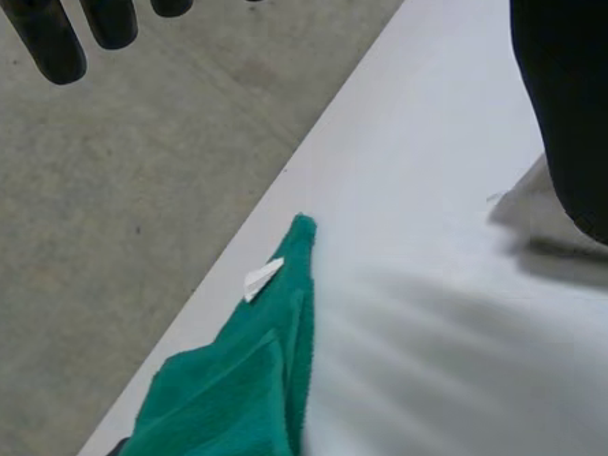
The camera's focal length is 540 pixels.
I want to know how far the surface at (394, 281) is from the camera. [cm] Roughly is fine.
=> 34 centimeters
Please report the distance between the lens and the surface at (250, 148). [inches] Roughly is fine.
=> 27 inches
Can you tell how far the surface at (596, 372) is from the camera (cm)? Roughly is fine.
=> 21 centimeters
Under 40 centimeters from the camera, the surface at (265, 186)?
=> nope
